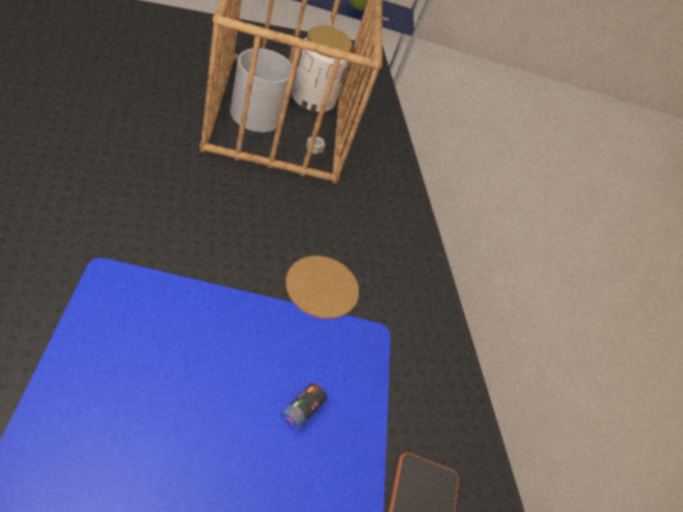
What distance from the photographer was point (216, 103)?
886mm

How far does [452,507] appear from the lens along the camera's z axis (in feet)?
1.947

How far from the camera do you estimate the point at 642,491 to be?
66.65 inches

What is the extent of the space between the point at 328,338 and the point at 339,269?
0.110 meters

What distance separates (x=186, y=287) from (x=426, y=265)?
34.4 centimetres

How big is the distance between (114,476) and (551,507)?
56.01 inches

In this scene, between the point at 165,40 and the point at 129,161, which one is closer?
the point at 129,161

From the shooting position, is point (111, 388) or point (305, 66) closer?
point (111, 388)

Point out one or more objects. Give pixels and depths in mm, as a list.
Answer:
- battery (303, 406): 599 mm
- jar (320, 69): 900 mm
- mug (261, 91): 837 mm
- coaster (322, 288): 732 mm

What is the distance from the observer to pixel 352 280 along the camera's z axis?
29.71 inches

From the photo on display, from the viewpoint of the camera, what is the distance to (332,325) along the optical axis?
705mm

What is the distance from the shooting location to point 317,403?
611 mm

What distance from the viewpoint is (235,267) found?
0.720 m

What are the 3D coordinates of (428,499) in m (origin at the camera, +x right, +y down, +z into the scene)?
(0.093, 0.261, 0.592)

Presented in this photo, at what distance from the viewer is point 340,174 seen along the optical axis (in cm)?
88.7

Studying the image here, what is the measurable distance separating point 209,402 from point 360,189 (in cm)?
42.1

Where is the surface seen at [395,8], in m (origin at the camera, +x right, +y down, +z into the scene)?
(0.198, -0.906, 2.034)
